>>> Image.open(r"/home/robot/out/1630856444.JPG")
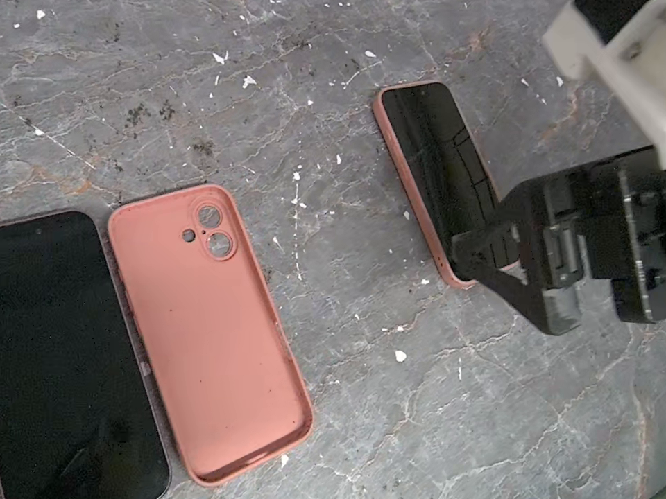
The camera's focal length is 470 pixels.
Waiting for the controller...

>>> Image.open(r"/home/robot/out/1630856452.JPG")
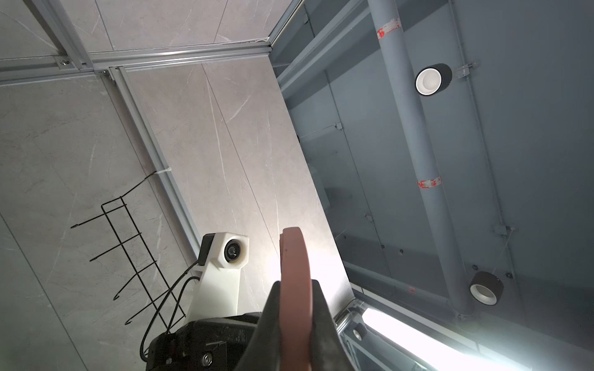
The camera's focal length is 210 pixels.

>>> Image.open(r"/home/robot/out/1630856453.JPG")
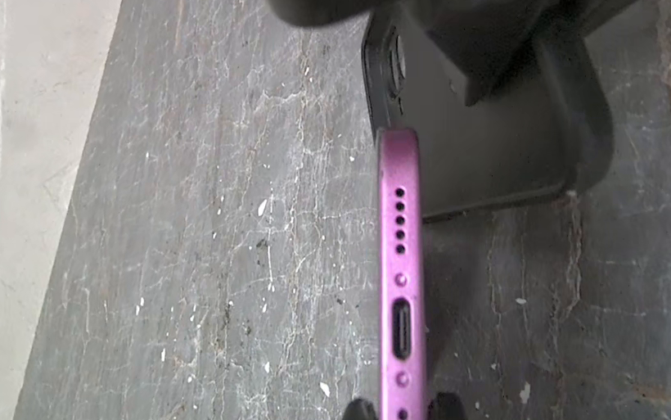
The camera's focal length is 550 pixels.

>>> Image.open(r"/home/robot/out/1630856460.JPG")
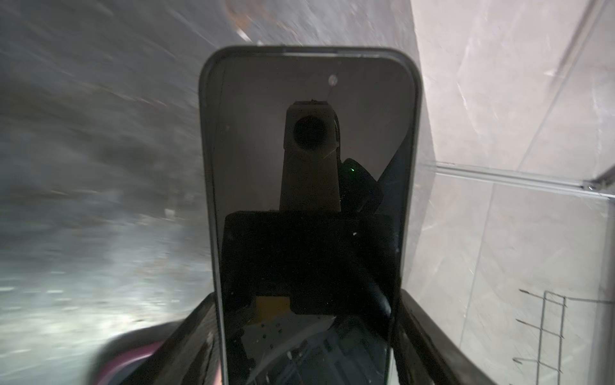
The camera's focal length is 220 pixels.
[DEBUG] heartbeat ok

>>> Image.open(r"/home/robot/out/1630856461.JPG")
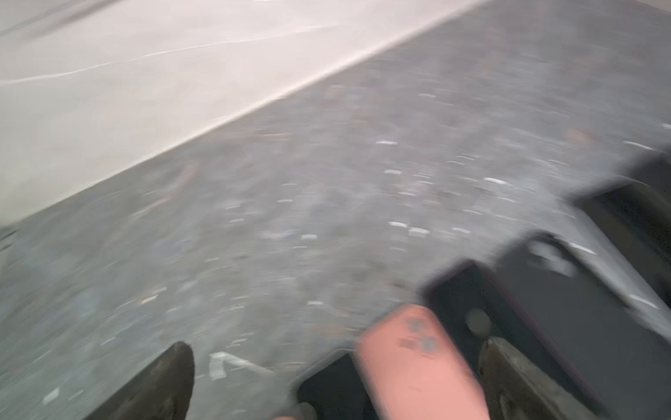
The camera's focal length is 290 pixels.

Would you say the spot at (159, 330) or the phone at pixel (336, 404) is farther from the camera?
The spot at (159, 330)
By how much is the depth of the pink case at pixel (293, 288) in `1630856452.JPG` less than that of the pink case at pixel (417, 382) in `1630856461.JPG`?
190 mm
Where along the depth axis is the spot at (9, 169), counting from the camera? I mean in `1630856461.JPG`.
Approximately 500 mm
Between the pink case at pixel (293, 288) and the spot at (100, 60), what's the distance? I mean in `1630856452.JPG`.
Approximately 704 mm
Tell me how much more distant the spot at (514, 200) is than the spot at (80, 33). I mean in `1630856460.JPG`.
Approximately 639 mm
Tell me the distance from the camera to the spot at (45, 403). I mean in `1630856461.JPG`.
Approximately 341 mm
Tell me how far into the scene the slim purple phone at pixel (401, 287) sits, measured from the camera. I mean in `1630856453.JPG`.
Approximately 94 mm
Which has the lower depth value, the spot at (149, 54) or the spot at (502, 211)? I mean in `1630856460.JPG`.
The spot at (149, 54)
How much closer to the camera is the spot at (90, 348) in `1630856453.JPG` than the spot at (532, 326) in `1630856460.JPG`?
144 mm
